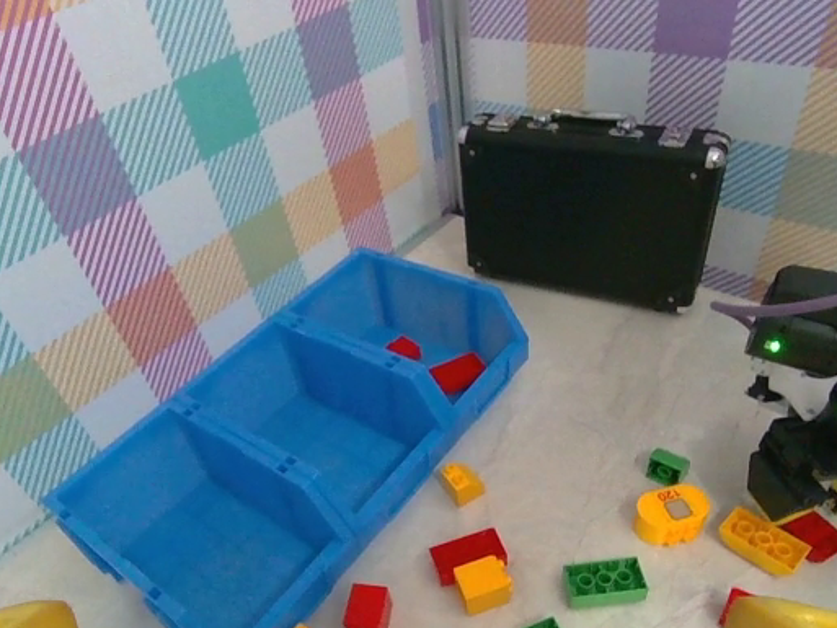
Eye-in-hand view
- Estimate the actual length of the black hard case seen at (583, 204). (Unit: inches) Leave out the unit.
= 11.6
